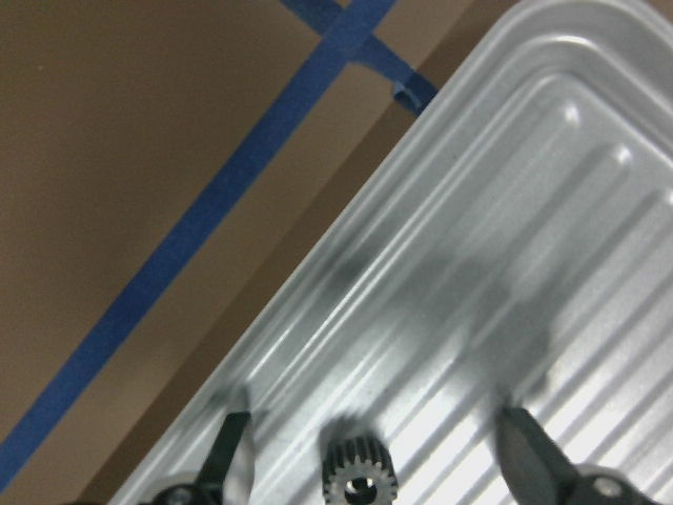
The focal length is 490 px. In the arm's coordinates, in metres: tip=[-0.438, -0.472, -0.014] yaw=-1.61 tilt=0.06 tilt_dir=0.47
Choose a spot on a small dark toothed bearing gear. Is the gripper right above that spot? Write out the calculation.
Small dark toothed bearing gear: at (359, 473)
Where the gripper would land: (374, 428)
Offset right in the picture ≈ -0.005 m
Offset up in the picture ≈ -0.003 m
Picture right, in the arm's axes = (cos(yaw), sin(yaw)) = (cos(-1.61), sin(-1.61)) = (-0.039, -0.999)
Picture up, in the arm's axes = (-sin(yaw), cos(yaw)) = (0.999, -0.039)
Move = offset right × picture right + offset up × picture up = -0.005 × (-0.039, -0.999) + (-0.003) × (0.999, -0.039) = (-0.003, 0.005) m
Target = tip + move = (-0.438, -0.472) + (-0.003, 0.005) = (-0.441, -0.467) m
Distance to move = √((-0.003)² + 0.005²) = 0.006 m
Lined up (within 0.02 m)? 0.006 < 0.02, so yes
